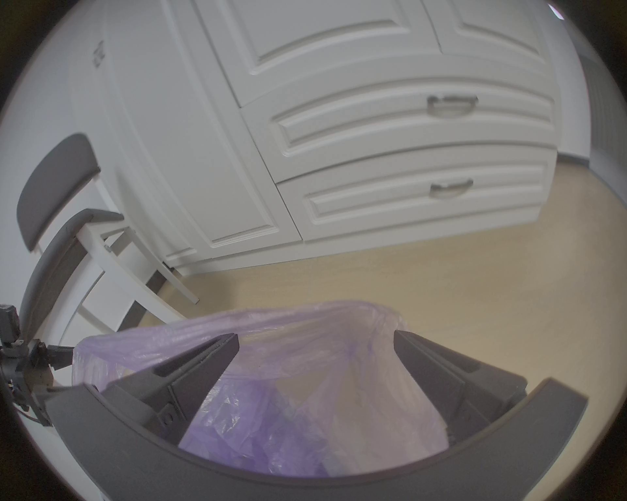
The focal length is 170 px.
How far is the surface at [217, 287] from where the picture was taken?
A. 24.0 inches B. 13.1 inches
A.
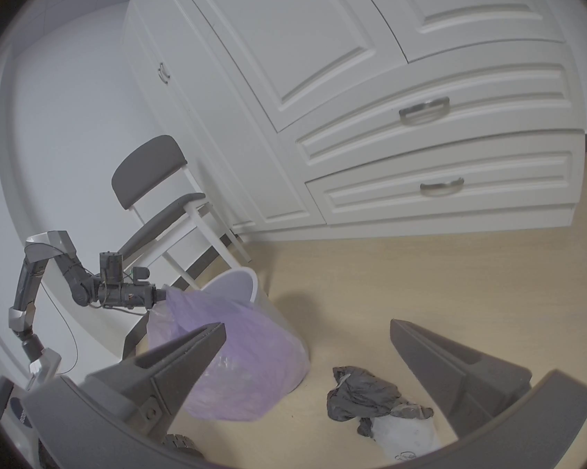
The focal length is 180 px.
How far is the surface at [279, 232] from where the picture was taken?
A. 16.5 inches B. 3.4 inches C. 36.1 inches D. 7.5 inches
C.
